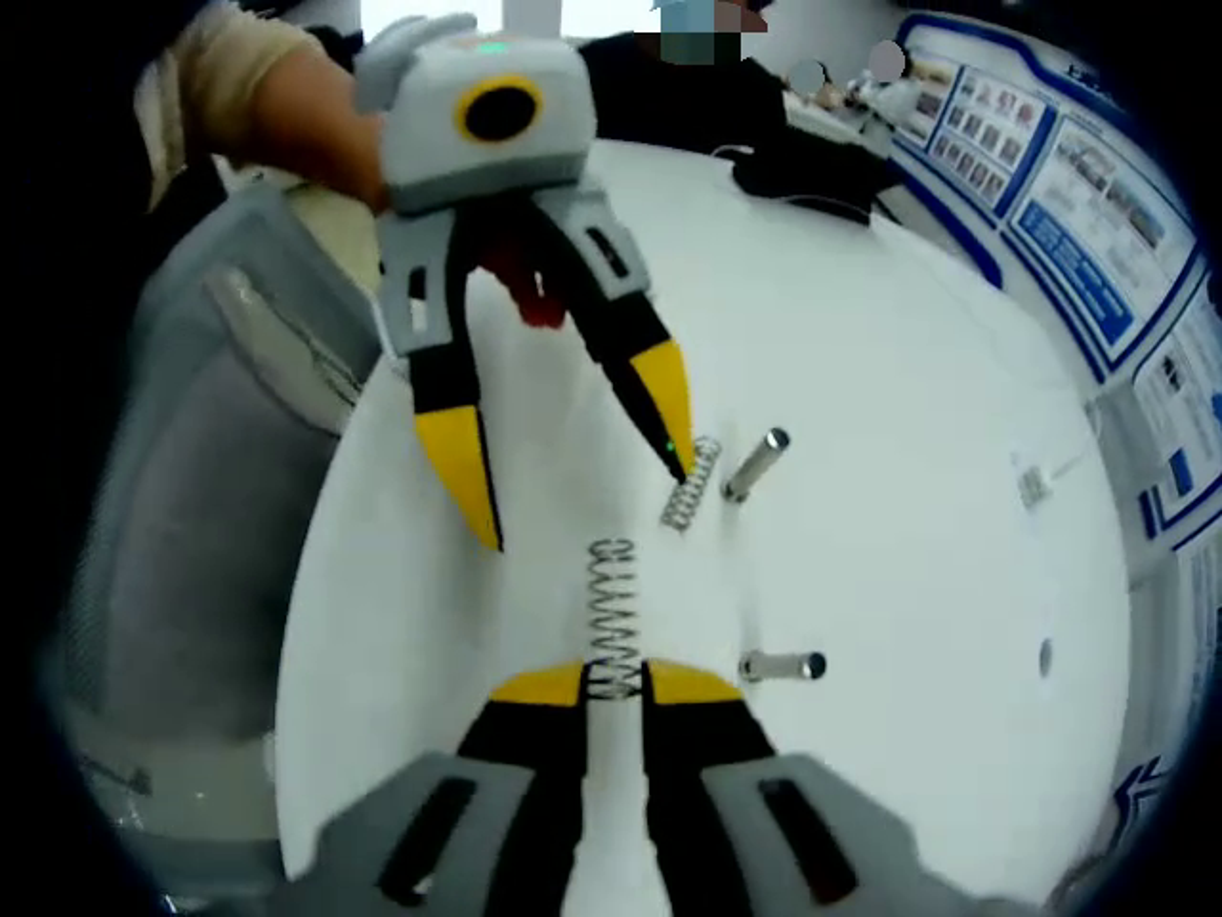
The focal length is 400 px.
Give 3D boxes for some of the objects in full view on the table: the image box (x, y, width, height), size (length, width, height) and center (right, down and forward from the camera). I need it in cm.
- silver metal pin: [722, 428, 68, 76]; [1.2, 1.2, 5.9]; [6.9, 0.6, 19.0] cm
- silver metal pin: [739, 651, 88, 31]; [1.5, 1.2, 5.8]; [7.1, 8.9, 14.6] cm

